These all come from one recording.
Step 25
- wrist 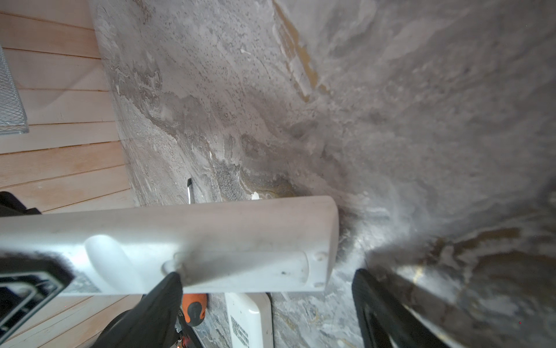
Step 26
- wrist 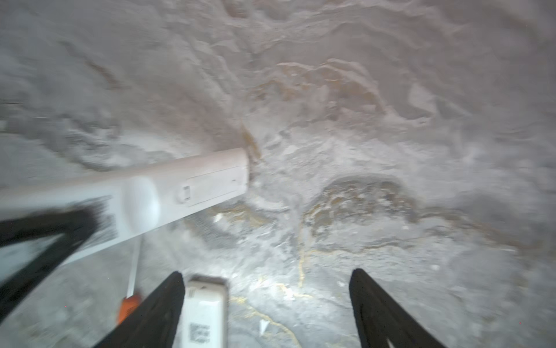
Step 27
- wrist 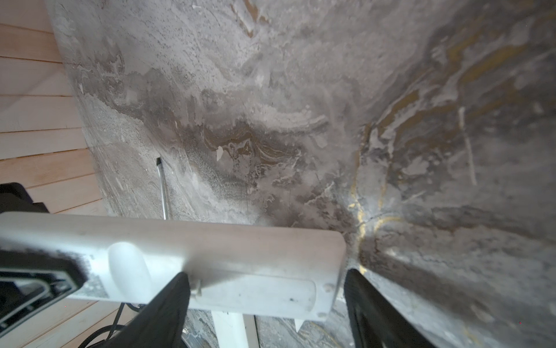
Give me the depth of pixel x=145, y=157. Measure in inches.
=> 9.7 inches.
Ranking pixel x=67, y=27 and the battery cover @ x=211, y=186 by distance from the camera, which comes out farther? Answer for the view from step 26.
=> Pixel x=67, y=27.
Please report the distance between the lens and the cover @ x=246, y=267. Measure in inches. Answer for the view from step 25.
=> 3.4 inches.
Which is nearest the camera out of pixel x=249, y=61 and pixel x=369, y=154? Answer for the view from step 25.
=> Pixel x=369, y=154.
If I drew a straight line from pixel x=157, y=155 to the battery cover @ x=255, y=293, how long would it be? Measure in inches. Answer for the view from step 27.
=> 7.5 inches.
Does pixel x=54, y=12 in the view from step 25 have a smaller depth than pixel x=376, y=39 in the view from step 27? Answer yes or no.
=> No.
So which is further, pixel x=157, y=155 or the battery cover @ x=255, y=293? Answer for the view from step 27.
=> Pixel x=157, y=155.
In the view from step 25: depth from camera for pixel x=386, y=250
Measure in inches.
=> 3.5 inches.
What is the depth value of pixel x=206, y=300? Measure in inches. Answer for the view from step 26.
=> 8.8 inches.
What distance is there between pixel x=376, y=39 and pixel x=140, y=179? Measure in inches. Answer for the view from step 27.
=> 12.1 inches.
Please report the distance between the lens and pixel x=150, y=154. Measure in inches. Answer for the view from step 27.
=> 9.3 inches.
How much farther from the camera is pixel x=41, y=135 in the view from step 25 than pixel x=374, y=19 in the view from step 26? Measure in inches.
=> 8.7 inches.
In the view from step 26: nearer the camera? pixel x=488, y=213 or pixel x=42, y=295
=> Pixel x=488, y=213.
